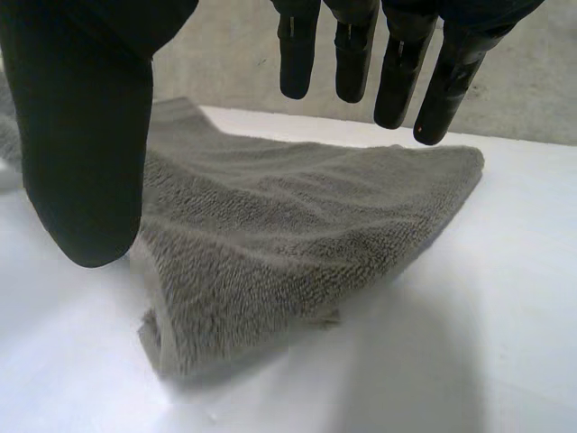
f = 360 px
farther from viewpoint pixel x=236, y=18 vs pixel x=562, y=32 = pixel x=236, y=18
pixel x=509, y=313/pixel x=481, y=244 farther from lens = pixel x=481, y=244
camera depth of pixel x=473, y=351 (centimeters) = 23.5
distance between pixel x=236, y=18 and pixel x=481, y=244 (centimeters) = 65.9
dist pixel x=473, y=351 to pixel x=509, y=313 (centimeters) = 5.3
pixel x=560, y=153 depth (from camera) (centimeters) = 51.8
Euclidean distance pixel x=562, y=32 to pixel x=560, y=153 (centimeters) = 17.3
